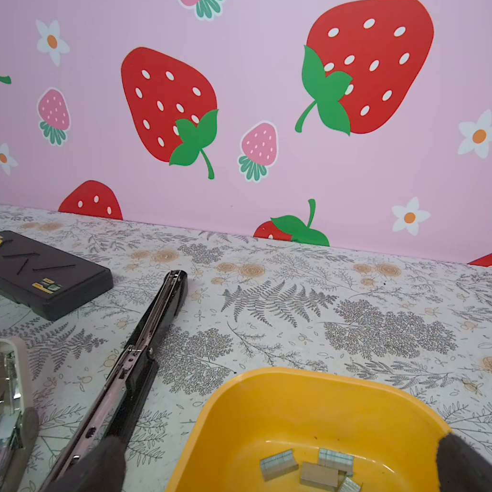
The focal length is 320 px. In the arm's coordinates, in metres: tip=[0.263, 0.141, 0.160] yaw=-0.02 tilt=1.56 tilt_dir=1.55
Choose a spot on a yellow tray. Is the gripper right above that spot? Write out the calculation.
Yellow tray: at (275, 379)
Spot straight below the gripper: below the image
Offset right in the image ≈ 0.001 m
Offset up in the image ≈ 0.117 m
Image right, in the arm's axes = (cos(yaw), sin(yaw)) = (cos(-0.02), sin(-0.02)) = (1.000, -0.020)
Image up, in the arm's axes = (-sin(yaw), cos(yaw)) = (0.020, 1.000)
Move = offset right × image right + offset up × image up = 0.001 × (1.000, -0.020) + 0.117 × (0.020, 1.000) = (0.003, 0.117) m
New position = tip + move = (0.263, 0.141) + (0.003, 0.117) = (0.266, 0.258) m
Length of the move = √(0.003² + 0.117²) = 0.117 m
Lined up (within 0.02 m)? 0.117 ≥ 0.02, so no
